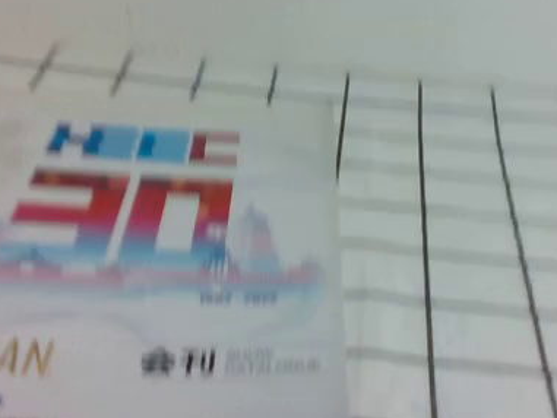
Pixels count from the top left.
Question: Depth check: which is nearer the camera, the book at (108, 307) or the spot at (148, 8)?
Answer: The book at (108, 307), it seems.

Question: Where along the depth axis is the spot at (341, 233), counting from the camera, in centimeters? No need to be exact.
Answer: Somewhere near 43 centimeters.

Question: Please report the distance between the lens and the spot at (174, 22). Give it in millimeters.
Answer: Estimated at 578 millimeters.

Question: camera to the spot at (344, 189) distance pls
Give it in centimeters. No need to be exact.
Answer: It's 47 centimeters away.

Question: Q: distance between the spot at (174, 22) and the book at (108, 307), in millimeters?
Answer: Looks like 270 millimeters.

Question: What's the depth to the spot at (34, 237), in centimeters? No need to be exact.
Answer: It's about 39 centimeters away.

